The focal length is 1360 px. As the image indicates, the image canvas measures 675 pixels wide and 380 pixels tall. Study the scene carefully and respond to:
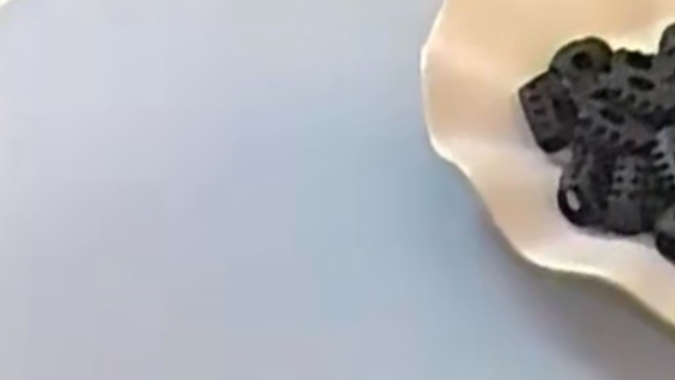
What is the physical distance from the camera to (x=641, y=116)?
14.66 inches

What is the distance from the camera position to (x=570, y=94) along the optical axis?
1.282ft

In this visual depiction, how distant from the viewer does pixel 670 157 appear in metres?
0.358

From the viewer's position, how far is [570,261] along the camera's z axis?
33.8 cm

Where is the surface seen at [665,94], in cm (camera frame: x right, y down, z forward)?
(9.3, -2.7, 37.8)

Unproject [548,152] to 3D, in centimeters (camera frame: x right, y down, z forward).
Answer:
(6.0, -1.1, 38.2)

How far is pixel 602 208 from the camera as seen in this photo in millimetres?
355

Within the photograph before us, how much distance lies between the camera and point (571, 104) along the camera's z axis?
0.385 metres

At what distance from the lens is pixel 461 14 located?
39.1 cm

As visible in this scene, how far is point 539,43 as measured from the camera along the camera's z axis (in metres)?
0.398

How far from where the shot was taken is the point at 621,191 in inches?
14.00

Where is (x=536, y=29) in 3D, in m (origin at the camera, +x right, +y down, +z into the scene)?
(0.058, -0.047, 0.397)
